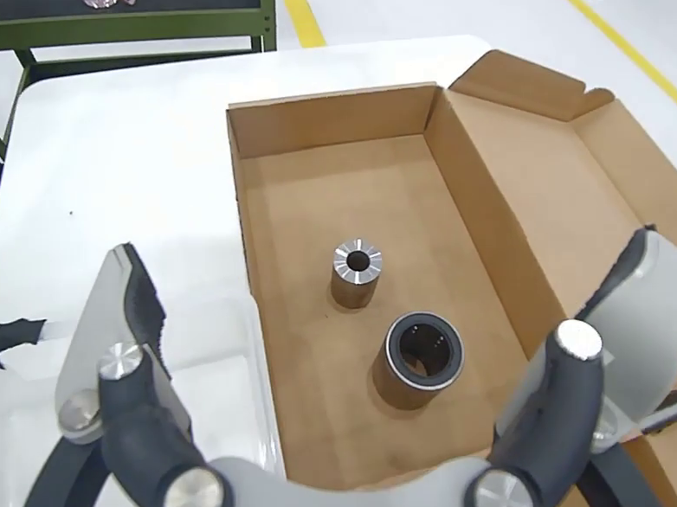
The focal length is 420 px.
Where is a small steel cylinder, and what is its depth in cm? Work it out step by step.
Position in the image: (357, 261)
Endpoints: (353, 308), (359, 238)
Size in pixels = √((359 − 353)² + (308 − 238)²) = 70 px
Physical size ≈ 5.8 cm
Distance = focal length × physical size / size in pixels = 420 × 5.8 / 70 = 34.8 cm
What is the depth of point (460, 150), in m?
0.393
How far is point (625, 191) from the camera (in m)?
0.446
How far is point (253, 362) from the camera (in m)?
0.226
